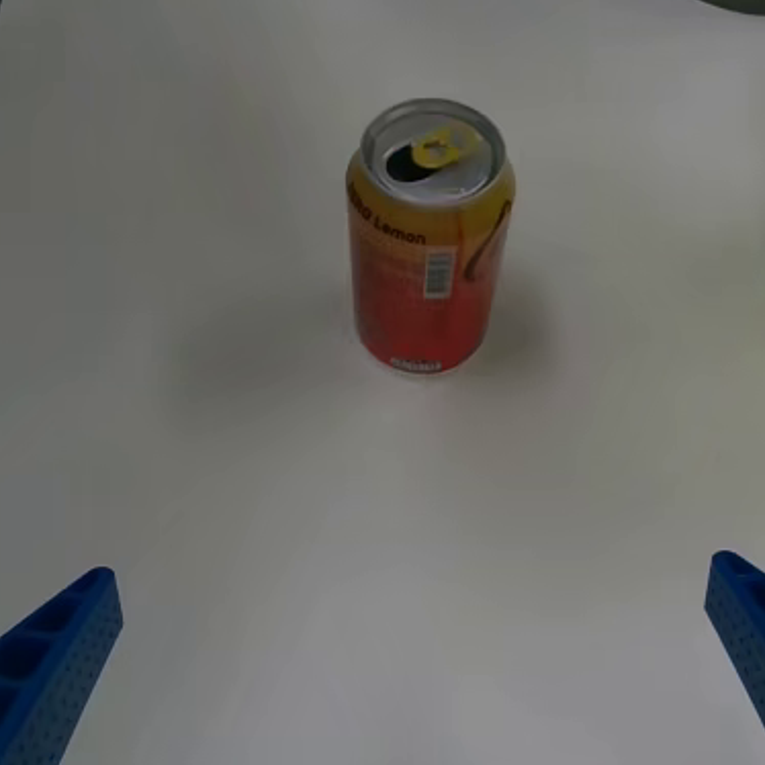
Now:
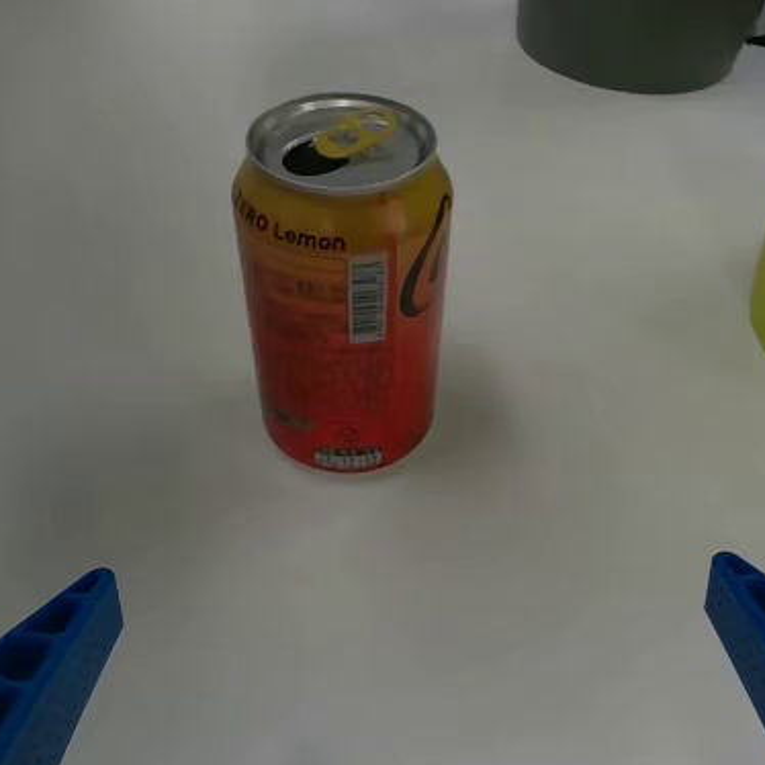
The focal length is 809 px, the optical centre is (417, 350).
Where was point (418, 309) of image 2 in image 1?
[477, 278]
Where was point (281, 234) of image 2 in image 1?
[379, 225]
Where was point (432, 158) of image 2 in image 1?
[499, 177]
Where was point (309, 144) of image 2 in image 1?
[408, 150]
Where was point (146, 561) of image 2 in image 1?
[263, 422]
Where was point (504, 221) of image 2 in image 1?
[580, 150]
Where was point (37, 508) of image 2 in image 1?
[188, 372]
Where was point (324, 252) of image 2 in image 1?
[409, 242]
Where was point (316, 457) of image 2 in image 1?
[391, 360]
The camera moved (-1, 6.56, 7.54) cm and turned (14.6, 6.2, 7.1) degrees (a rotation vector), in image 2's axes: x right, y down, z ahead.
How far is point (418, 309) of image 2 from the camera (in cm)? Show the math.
Match in image 1: (477, 278)
Lens distortion: small
Corrected for the turn = (477, 278) rotated by (-14.6, -6.2, -7.1) degrees = (393, 484)
Parallax in y = 484 - 309 = 175 px
Pixels from centre = 484 - 350 = 134 px
Depth = (focal length * move down - pixels from centre * move ahead) / parallax = (809 * 6.56 - 134 * 7.54) / 175 = (5307.04 - 1010.36) / 175 = 4296.68 / 175 = 24.6 cm
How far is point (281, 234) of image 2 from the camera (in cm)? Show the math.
Match in image 1: (379, 225)
Lens distortion: small
Corrected for the turn = (379, 225) rotated by (-14.6, -6.2, -7.1) degrees = (288, 443)
Parallax in y = 443 - 234 = 209 px
Pixels from centre = 443 - 350 = 93 px
Depth = (focal length * move down - pixels from centre * move ahead) / parallax = (809 * 6.56 - 93 * 7.54) / 209 = (5307.04 - 701.22) / 209 = 4605.82 / 209 = 22.0 cm
